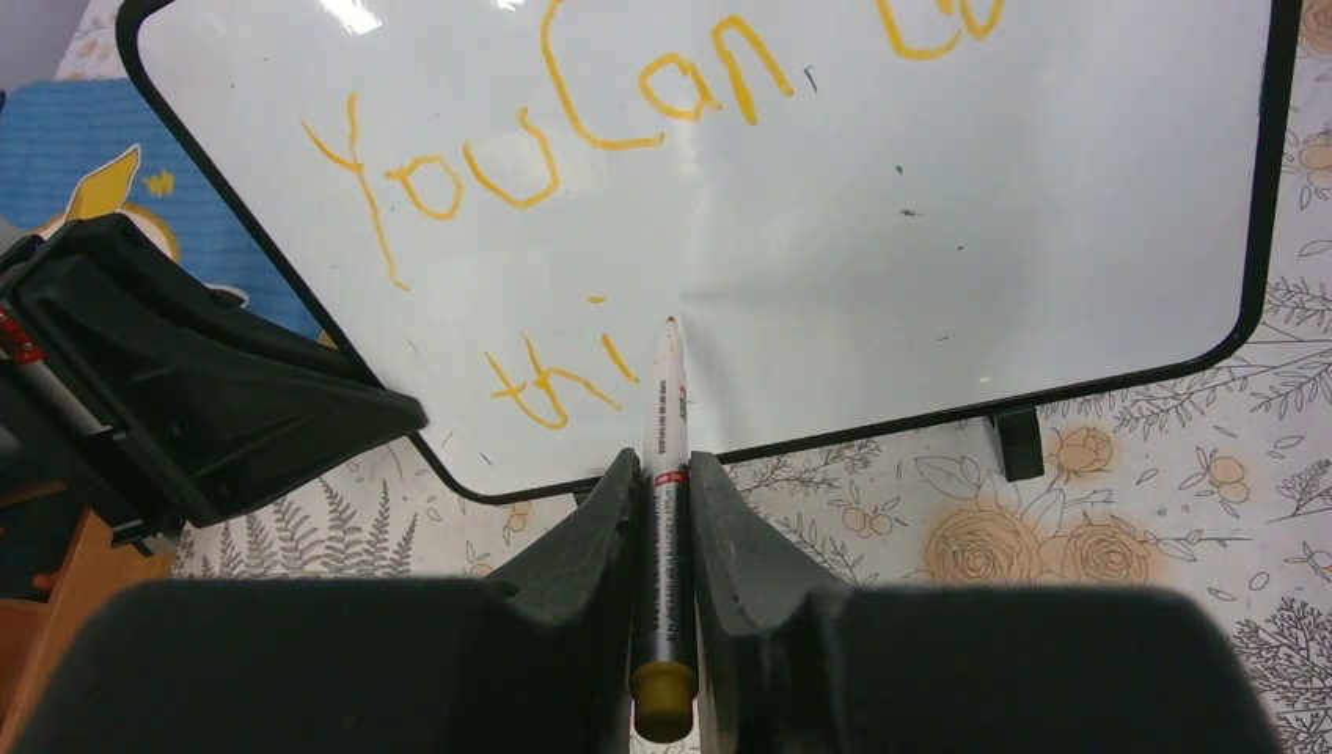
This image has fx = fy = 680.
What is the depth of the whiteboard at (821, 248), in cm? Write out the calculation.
Real span ≈ 30.1 cm
Endpoints: (278, 248), (1247, 248)
Apparent span = 1247 − 278 = 969 px
Depth = focal length × real span / apparent span = 680 × 30.1 / 969 = 21.1 cm
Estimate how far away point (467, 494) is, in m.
0.30
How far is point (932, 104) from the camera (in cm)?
17.8
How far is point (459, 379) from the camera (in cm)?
25.8
